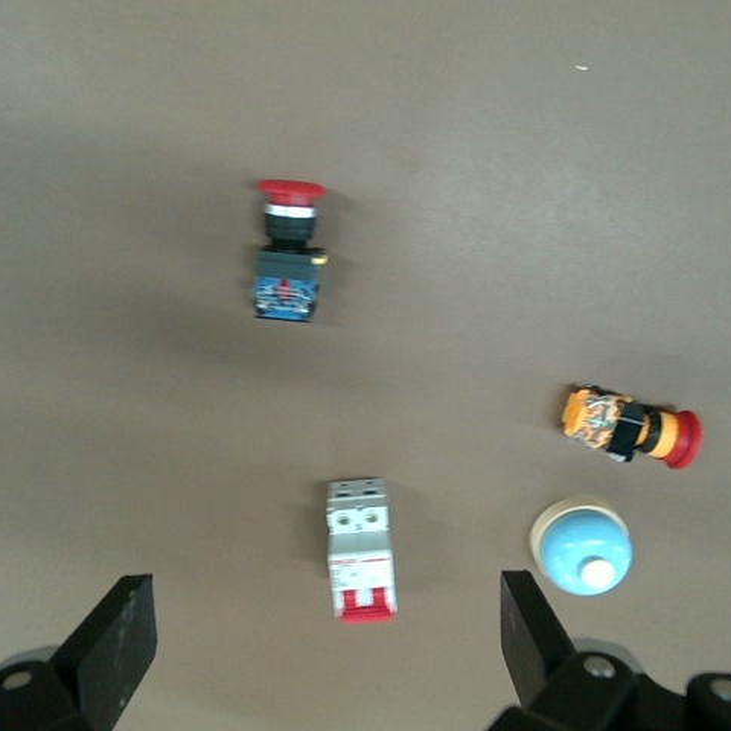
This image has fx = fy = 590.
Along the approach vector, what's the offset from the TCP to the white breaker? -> 7.6 inches
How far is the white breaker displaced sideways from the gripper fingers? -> Right 0.3 inches
